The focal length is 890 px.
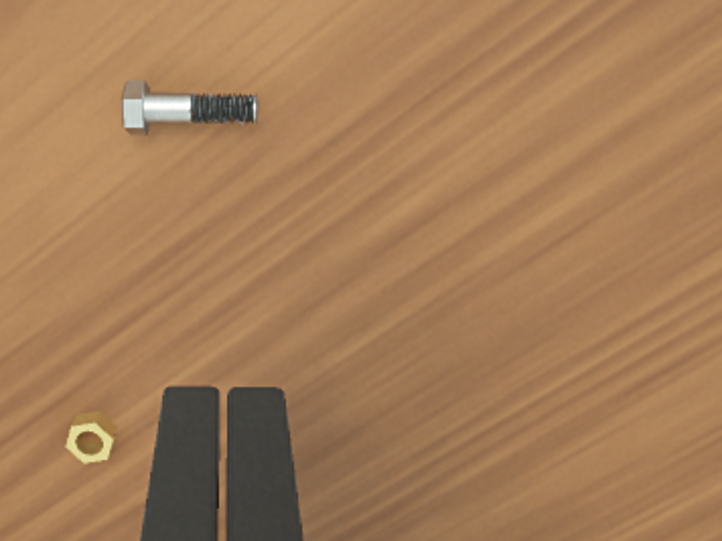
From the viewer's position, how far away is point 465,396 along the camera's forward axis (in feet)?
0.646

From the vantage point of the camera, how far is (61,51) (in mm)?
163

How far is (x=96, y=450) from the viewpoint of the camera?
19.5 centimetres

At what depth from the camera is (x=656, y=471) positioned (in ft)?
0.675

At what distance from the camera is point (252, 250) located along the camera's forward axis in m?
0.181

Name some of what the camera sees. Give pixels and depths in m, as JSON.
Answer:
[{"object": "nut", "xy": [84, 444], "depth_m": 0.196}, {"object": "bolt", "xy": [181, 108], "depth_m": 0.161}]

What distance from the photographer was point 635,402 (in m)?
0.199

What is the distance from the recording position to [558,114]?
6.82 inches

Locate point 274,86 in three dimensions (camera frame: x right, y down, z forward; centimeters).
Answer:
(-1.6, -3.5, 16.8)

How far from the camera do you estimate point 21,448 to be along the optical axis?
198mm

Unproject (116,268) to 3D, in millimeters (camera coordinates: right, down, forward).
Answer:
(-51, 0, 181)
